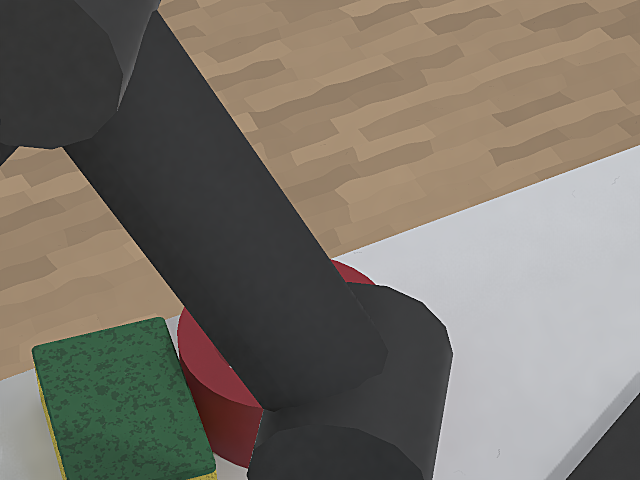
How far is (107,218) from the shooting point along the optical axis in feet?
7.22

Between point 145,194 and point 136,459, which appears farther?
point 136,459

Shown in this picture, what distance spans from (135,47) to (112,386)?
37.1 cm

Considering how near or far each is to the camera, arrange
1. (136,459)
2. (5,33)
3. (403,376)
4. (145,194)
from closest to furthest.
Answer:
1. (5,33)
2. (145,194)
3. (403,376)
4. (136,459)

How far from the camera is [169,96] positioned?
606 mm

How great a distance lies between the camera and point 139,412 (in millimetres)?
914

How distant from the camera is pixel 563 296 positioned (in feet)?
3.35

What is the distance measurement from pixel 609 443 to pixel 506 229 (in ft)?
0.61

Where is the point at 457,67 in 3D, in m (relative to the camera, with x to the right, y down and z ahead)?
(0.175, -0.220, 2.395)

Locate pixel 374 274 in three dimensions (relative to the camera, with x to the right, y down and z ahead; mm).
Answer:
(30, 19, 1039)

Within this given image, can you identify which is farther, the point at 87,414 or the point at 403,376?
the point at 87,414

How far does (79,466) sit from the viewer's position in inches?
35.04

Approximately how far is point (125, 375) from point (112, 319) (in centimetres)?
115.2

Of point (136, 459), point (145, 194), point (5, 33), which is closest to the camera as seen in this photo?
point (5, 33)

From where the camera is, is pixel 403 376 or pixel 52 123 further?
pixel 403 376

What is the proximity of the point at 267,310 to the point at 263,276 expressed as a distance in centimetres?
1.3

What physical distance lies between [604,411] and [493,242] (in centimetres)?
13.7

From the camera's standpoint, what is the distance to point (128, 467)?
889 mm

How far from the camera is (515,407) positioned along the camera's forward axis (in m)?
0.96

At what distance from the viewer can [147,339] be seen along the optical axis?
3.119 feet

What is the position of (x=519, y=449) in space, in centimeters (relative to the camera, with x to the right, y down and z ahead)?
(10.0, 10.5, 94.3)

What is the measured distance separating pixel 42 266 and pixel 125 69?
1.59m

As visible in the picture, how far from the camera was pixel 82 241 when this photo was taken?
2.17m
